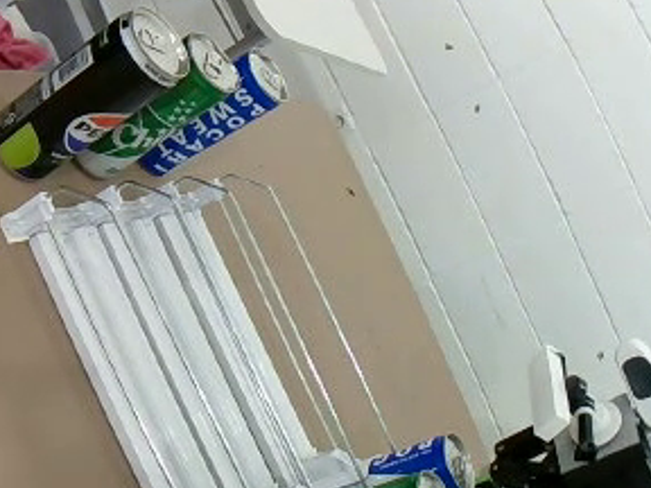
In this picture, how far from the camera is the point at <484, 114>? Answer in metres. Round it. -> 2.06 m
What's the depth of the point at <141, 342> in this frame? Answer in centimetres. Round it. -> 56 cm
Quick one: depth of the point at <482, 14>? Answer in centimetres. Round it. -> 203 cm
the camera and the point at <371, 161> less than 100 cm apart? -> no
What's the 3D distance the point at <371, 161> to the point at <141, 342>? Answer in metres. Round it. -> 1.67 m
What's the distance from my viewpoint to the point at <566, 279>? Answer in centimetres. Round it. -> 202 cm
